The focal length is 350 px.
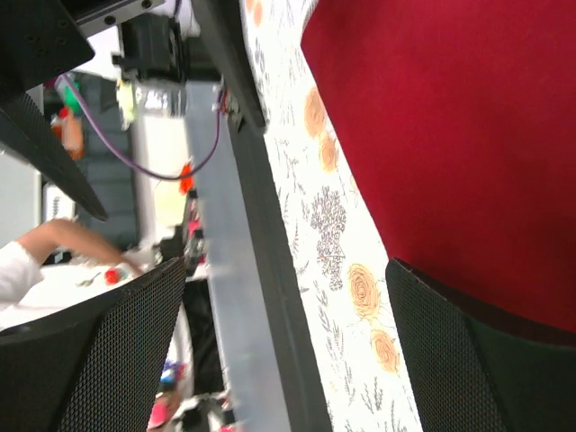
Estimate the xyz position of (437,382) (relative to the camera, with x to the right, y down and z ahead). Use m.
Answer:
(0.042, 0.045, 0.098)

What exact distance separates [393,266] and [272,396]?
0.41 metres

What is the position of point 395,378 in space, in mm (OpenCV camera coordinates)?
(68, 101, 224)

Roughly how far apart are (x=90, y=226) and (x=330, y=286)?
2250 mm

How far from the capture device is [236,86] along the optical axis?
16.5cm

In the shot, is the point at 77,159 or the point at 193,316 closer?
the point at 193,316

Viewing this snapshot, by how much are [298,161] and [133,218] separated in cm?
217.4

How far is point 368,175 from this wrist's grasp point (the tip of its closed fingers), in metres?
0.09

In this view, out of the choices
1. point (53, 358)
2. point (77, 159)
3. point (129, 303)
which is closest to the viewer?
point (53, 358)

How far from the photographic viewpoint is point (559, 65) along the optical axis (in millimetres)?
105

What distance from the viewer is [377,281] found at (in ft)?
0.76

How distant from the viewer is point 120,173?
2321 millimetres

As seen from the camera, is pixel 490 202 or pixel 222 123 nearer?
pixel 490 202

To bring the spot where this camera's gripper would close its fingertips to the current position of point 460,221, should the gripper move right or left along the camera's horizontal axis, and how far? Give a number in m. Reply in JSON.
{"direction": "right", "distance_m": 0.074}

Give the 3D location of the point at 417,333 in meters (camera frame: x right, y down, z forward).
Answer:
(0.042, 0.037, 0.113)

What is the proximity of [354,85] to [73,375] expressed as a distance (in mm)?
182

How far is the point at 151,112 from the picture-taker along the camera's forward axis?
901 mm

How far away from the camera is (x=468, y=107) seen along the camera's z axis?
0.438 ft

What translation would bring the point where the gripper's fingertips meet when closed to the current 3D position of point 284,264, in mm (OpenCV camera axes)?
(-2, 29, 234)

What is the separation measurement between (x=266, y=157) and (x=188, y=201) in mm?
575

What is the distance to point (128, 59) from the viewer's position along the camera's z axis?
407 mm

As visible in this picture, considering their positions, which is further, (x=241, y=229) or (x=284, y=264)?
(x=241, y=229)

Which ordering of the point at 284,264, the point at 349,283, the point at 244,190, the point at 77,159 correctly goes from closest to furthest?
1. the point at 349,283
2. the point at 284,264
3. the point at 244,190
4. the point at 77,159

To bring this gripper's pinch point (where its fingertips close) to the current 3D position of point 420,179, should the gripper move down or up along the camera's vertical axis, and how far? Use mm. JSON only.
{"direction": "up", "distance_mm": 38}

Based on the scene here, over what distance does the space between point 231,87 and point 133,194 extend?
2.35m

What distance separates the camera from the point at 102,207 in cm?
16.0

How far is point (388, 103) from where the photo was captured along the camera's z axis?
0.564ft
